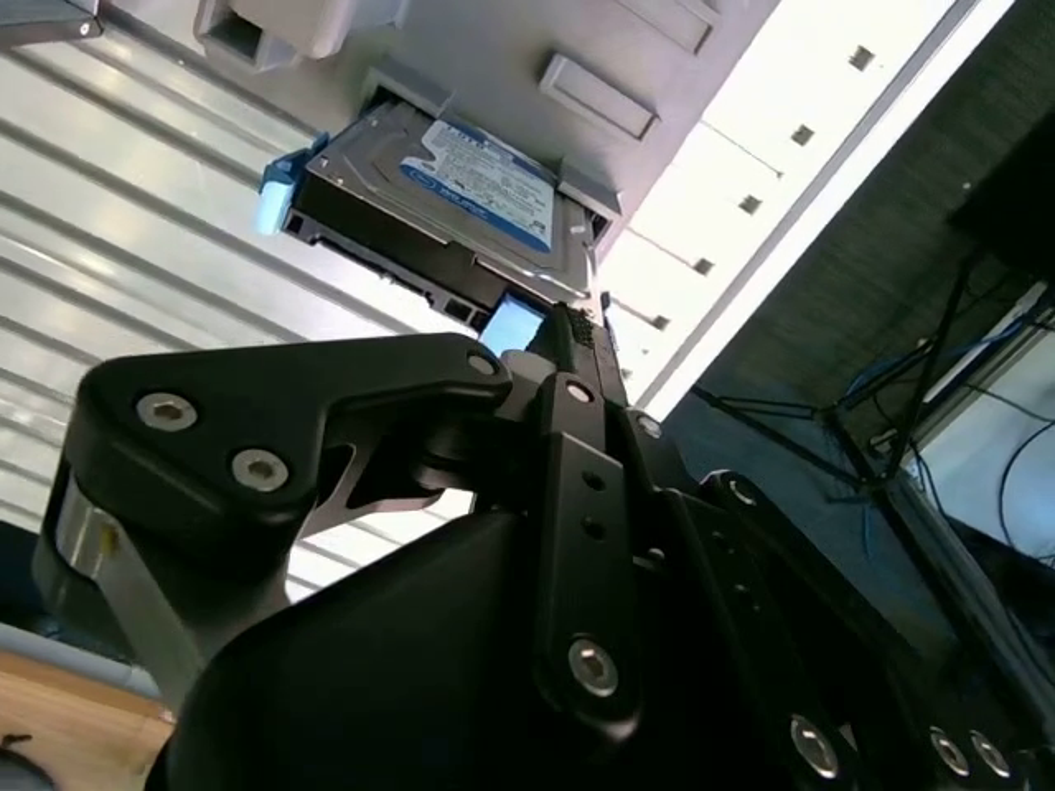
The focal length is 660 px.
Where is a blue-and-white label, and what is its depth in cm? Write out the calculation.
Location: (478, 173)
Opposite edges: (422, 142), (552, 216)
Size in the image = sqrt((552 - 422)^2 + (216 - 142)^2) = 150 px
Actual size: about 5.8 cm
Distance = focal length * actual size / size in the image = 660 * 5.8 / 150 = 25.5 cm
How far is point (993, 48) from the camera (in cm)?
99.5
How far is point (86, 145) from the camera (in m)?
0.33
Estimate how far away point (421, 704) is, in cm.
6.2
